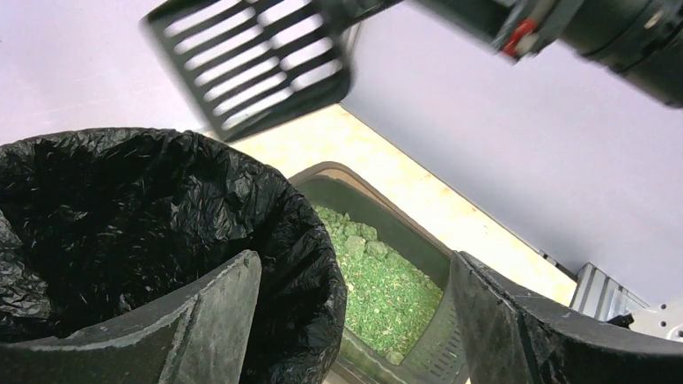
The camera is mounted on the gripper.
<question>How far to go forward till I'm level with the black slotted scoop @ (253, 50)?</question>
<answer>Roughly 0.163 m ahead of the tips.</answer>
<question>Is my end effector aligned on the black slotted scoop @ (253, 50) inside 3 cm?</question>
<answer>no</answer>
